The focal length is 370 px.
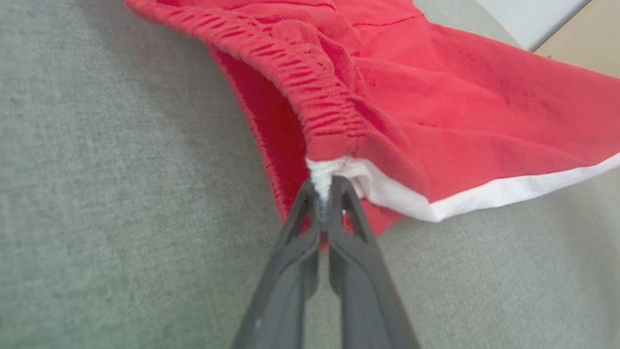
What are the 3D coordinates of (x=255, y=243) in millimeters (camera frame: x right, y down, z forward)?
(-20, 26, 136)

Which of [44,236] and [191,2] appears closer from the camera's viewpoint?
[44,236]

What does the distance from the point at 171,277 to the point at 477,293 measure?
6.44 inches

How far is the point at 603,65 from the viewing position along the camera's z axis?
3.584ft

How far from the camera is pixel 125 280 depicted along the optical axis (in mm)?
107

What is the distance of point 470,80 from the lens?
10.07 inches

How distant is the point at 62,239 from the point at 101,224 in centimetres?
1.1

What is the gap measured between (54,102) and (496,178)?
0.664 ft

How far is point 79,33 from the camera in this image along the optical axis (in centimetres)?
14.2

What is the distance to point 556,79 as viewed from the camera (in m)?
0.24

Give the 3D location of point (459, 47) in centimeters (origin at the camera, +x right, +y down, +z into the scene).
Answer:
(11.1, -9.4, 26.3)

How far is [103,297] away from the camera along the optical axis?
0.10 meters

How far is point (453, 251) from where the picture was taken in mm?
201

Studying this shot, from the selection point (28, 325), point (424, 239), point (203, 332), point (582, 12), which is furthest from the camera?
point (582, 12)

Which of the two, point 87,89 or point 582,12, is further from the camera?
point 582,12

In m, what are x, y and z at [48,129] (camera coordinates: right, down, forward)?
(-0.084, -0.015, 0.117)

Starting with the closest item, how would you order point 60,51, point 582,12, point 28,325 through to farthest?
point 28,325 → point 60,51 → point 582,12

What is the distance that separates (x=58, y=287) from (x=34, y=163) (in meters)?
0.04

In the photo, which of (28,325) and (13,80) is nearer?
(28,325)

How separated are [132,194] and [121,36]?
7.5 cm

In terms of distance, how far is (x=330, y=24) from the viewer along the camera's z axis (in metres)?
0.19

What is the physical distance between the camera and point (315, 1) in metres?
0.19
